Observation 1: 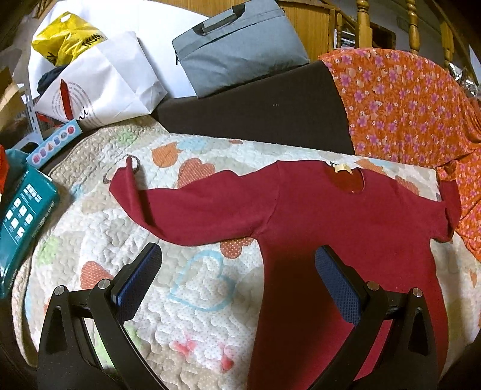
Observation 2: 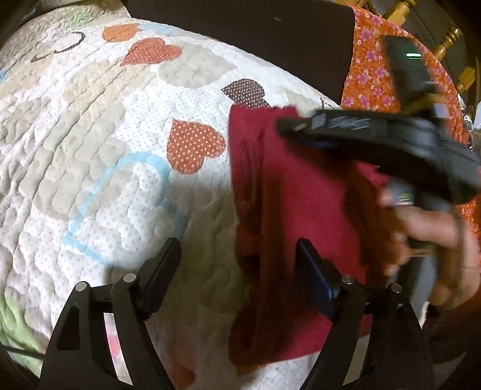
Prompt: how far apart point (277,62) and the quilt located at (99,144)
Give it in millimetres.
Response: 408 mm

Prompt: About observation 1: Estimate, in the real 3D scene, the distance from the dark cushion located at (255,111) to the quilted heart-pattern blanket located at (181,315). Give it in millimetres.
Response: 497 mm

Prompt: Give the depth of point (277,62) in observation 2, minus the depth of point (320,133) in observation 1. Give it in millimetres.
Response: -126 mm

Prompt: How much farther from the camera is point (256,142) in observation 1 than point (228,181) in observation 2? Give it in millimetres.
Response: 345 mm

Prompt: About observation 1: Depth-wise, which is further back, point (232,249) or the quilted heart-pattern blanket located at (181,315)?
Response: point (232,249)

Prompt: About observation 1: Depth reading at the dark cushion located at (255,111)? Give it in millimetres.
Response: 477 mm

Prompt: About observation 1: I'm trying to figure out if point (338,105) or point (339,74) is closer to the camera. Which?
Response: point (339,74)

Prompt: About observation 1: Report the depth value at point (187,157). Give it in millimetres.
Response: 429 mm

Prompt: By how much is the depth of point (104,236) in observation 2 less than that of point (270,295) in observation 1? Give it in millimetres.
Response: 108 mm

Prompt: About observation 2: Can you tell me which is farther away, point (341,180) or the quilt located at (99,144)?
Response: point (341,180)

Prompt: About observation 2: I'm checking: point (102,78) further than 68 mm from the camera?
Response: yes

